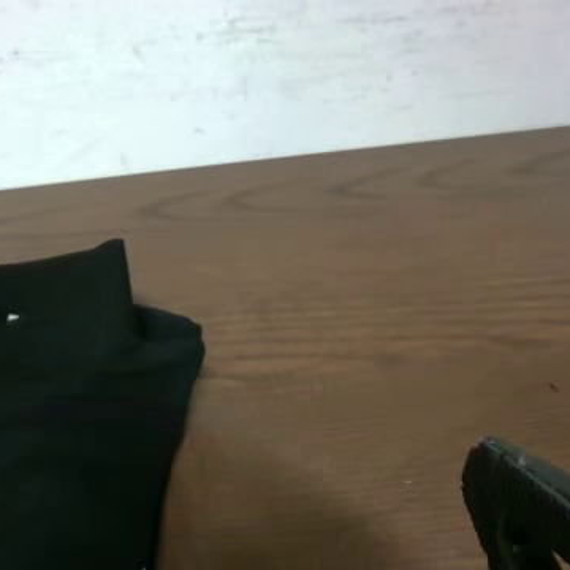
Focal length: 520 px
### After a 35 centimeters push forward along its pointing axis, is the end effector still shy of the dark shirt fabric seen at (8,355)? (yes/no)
No

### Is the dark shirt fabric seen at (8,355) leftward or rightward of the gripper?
Left

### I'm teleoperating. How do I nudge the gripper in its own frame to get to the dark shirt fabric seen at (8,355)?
Left: 11.4 centimeters, then down: 7.9 centimeters, then forward: 15.4 centimeters

